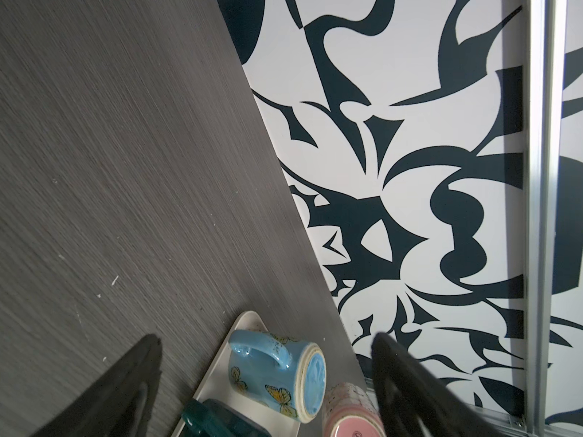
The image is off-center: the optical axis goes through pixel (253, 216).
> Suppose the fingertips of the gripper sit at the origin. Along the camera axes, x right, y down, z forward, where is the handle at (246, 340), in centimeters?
-2.2, 10.6, 21.8
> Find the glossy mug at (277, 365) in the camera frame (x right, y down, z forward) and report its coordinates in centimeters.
1.8, 18.5, 31.0
